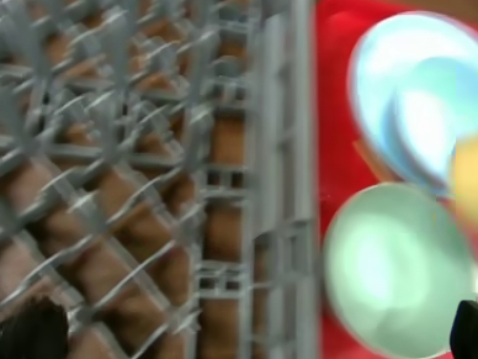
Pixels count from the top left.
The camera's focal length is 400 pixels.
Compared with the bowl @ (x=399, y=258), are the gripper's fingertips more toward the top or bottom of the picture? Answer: bottom
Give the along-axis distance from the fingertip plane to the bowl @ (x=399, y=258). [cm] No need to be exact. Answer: approx. 19 centimetres
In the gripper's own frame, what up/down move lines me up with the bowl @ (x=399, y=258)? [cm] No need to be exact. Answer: 13 centimetres down
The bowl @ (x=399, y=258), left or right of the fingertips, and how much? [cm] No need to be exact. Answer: 11 centimetres to the right
